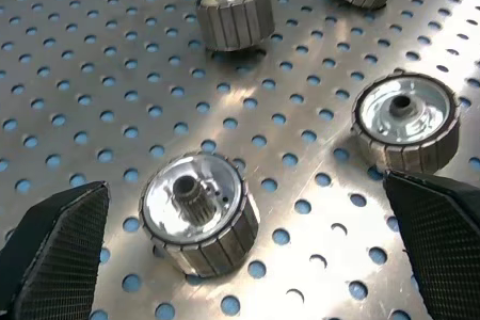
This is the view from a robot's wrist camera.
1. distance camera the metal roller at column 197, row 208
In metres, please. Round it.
Around 0.13 m.
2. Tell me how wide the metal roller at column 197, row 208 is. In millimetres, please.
Around 35 mm.
